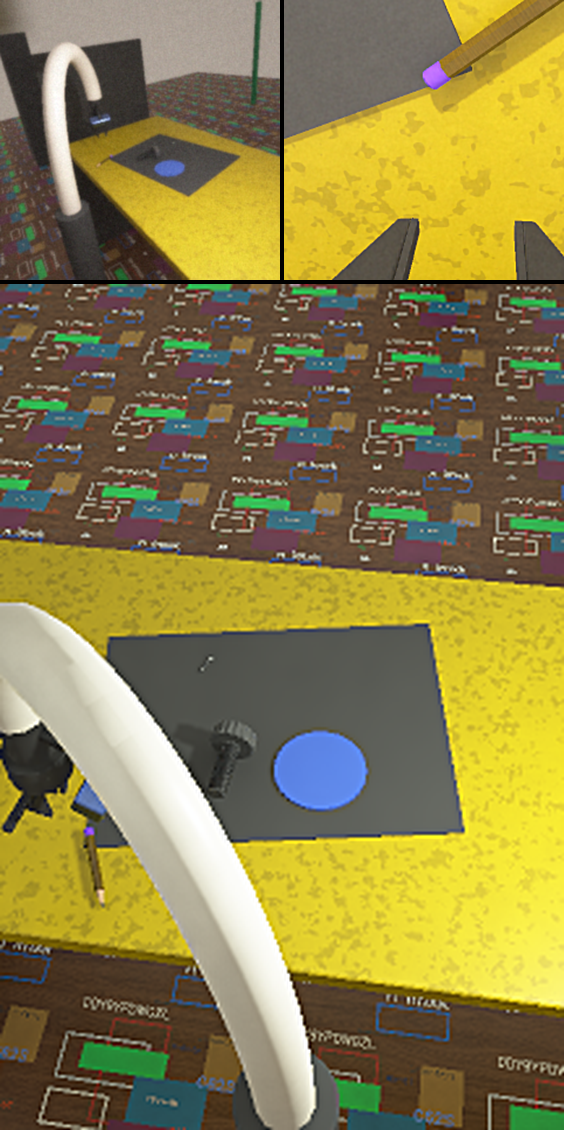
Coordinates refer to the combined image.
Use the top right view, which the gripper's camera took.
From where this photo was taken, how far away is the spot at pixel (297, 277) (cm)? Maybe 25 cm.
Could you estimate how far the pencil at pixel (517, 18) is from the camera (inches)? 6 in or so.
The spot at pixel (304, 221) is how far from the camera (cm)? Its depth is about 23 cm.
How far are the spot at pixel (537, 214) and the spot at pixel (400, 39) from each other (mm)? Around 109 mm, point to point.
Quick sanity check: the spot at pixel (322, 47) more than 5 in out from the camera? Yes.
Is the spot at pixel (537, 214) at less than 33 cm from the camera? Yes.
